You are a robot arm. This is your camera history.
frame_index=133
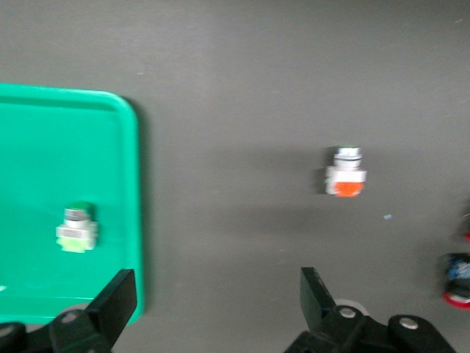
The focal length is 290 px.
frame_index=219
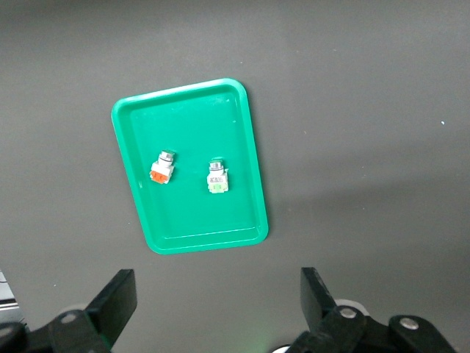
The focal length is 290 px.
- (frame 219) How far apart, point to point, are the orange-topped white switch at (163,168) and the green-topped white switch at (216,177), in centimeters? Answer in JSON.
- {"estimate_cm": 10.8}
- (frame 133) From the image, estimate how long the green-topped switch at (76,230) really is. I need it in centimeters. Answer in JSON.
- {"estimate_cm": 6.6}
